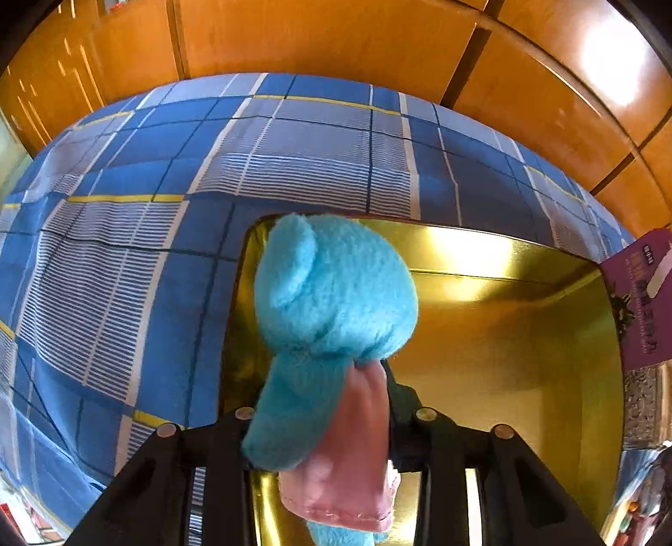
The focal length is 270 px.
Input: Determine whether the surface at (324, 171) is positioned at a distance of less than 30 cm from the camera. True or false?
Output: true
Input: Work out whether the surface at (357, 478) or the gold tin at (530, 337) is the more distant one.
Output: Of the two, the surface at (357, 478) and the gold tin at (530, 337), the farther is the gold tin at (530, 337).
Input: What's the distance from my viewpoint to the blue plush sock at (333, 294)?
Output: Looking through the camera, the blue plush sock at (333, 294) is about 7.9 cm away.
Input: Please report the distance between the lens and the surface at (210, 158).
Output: The z-distance from the camera to the surface at (210, 158) is 19.2 cm.
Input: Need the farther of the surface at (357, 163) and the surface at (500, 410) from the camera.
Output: Of the surface at (357, 163) and the surface at (500, 410), the more distant from the viewpoint is the surface at (357, 163).
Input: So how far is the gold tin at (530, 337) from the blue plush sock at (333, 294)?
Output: A string stretched from the gold tin at (530, 337) to the blue plush sock at (333, 294) would measure 18.2 cm.
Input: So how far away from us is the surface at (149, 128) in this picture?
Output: The z-distance from the camera to the surface at (149, 128) is 20.9 cm.
